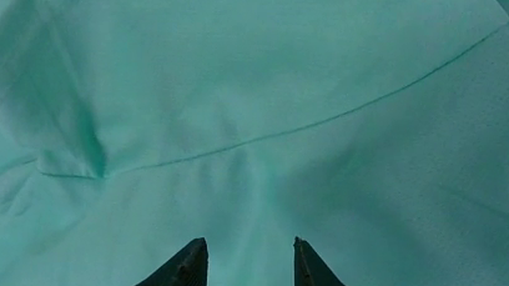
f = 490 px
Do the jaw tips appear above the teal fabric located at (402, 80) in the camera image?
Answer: no
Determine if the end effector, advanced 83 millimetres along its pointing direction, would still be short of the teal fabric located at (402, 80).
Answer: no
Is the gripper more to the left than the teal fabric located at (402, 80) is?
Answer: yes
